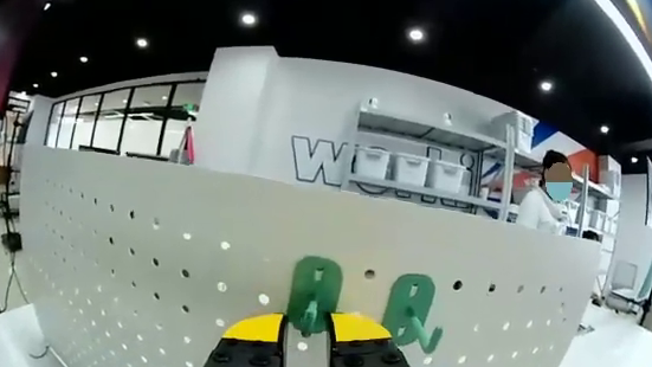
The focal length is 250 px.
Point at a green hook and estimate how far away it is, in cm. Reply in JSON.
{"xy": [312, 296], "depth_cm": 12.3}
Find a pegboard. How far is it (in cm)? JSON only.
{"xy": [137, 261], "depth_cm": 14.2}
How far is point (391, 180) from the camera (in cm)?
191.2
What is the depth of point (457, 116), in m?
2.34
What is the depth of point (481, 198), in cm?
191.9
